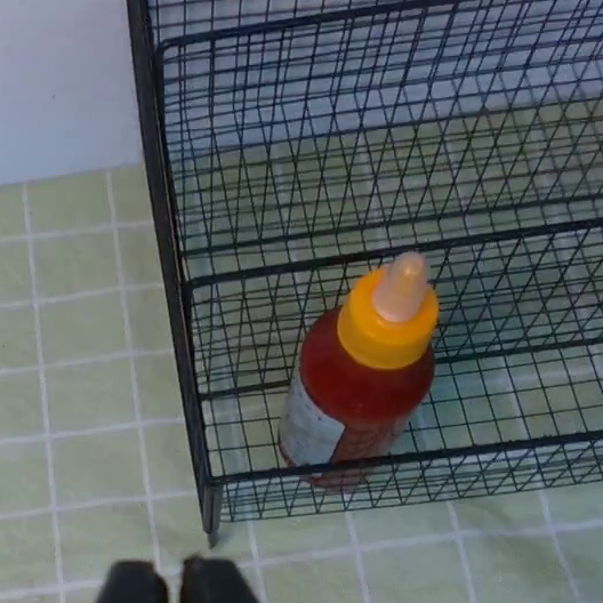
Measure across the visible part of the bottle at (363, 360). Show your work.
Real span ≈ 4.9 cm
Edges: (302, 345), (432, 378)
Apparent span = √((432 − 302)² + (378 − 345)²) = 134 px
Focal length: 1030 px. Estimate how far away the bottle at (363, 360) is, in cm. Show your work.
Depth = focal length × real span / apparent span = 1030 × 4.9 / 134 = 37.7 cm
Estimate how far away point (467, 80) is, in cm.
57.0
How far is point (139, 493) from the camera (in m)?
0.511
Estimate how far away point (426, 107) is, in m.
0.581
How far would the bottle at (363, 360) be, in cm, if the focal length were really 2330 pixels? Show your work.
Depth = focal length × real span / apparent span = 2330 × 4.9 / 134 = 85.2 cm
